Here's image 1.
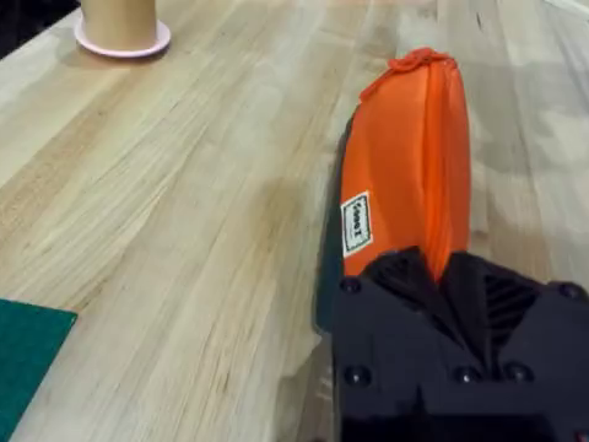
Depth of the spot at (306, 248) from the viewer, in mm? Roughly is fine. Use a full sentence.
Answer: From the viewpoint of this photo, the spot at (306, 248) is 290 millimeters away.
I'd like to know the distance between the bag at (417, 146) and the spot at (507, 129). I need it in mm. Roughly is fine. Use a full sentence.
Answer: The estimated distance from the spot at (507, 129) to the bag at (417, 146) is 251 millimeters.
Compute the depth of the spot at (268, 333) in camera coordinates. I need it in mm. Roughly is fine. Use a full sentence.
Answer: The depth of the spot at (268, 333) is 246 millimeters.
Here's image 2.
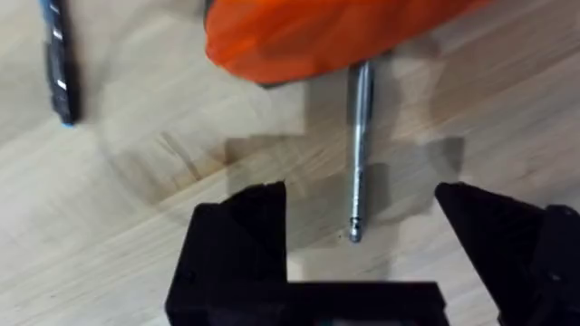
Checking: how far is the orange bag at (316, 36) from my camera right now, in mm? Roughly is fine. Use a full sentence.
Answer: Along the camera's viewing axis, the orange bag at (316, 36) is 160 millimeters out.
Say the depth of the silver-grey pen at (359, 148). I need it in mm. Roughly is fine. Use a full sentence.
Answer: Looking through the camera, the silver-grey pen at (359, 148) is about 245 millimeters away.
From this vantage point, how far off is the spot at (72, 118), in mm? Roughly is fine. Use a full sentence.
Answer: The spot at (72, 118) has a depth from the camera of 229 millimeters.
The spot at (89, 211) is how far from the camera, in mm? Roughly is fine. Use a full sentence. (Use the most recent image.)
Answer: The distance between the camera and the spot at (89, 211) comes out to 258 millimeters.
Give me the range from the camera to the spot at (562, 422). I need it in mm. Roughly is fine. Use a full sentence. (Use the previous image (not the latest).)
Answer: The distance between the camera and the spot at (562, 422) comes out to 86 millimeters.
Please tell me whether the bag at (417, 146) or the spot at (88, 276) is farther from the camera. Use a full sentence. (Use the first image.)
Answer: Between the bag at (417, 146) and the spot at (88, 276), the more distant from the lens is the spot at (88, 276).
